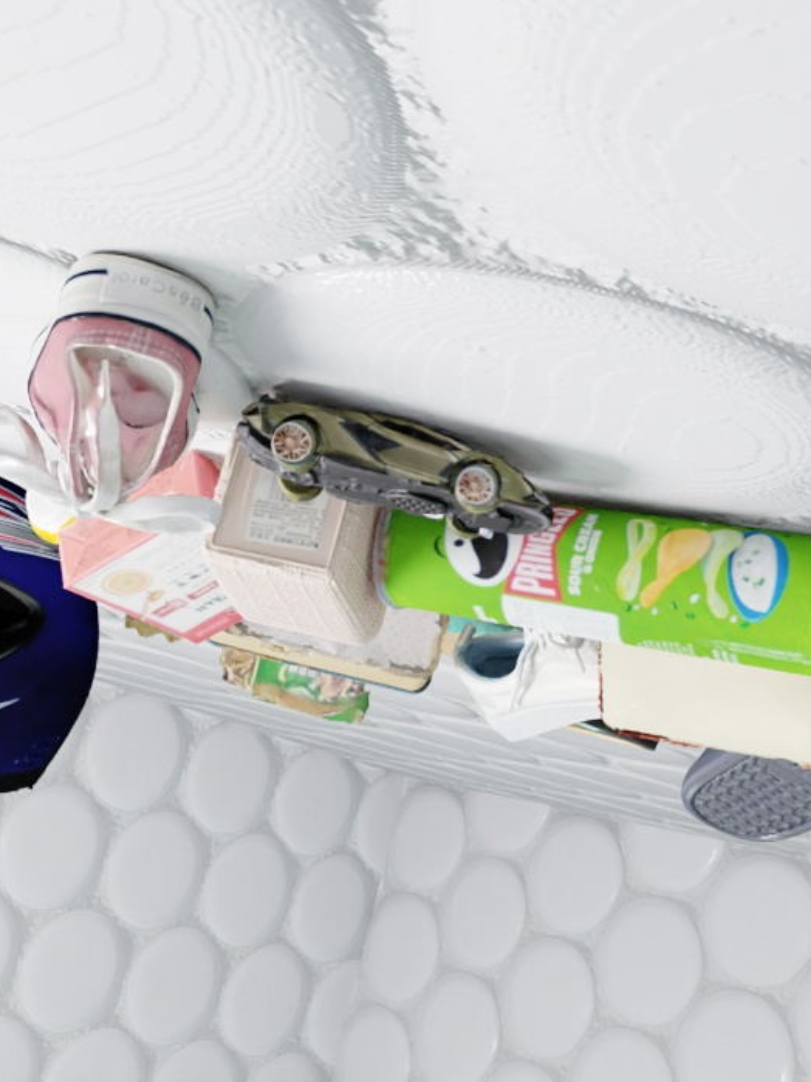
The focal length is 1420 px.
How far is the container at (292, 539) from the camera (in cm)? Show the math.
Edges: (237, 439), (370, 641)
Physical span ~ 13.1 cm
Apparent span = sqrt((370 - 237)**2 + (641 - 439)**2) = 242 px
Distance = focal length * physical span / apparent span = 1420 * 13.1 / 242 = 76.9 cm
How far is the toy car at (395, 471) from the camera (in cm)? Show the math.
Edges: (238, 441), (551, 504)
Physical span ~ 15.3 cm
Apparent span = sqrt((551 - 238)**2 + (504 - 441)**2) = 319 px
Distance = focal length * physical span / apparent span = 1420 * 15.3 / 319 = 68.1 cm
